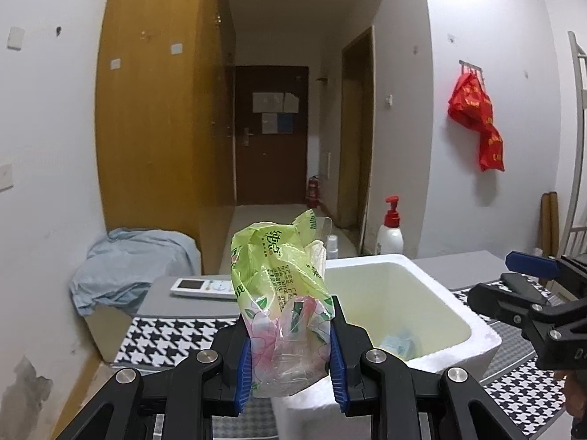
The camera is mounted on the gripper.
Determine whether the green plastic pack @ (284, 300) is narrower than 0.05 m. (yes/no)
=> Yes.
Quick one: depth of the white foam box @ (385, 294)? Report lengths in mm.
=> Its depth is about 304 mm.
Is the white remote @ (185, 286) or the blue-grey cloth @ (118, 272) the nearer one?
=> The white remote is the nearer one.
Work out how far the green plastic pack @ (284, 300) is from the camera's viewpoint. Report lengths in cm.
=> Approximately 10.1 cm.
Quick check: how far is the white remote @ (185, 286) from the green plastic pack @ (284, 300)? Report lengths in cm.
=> That's roughly 46.6 cm.
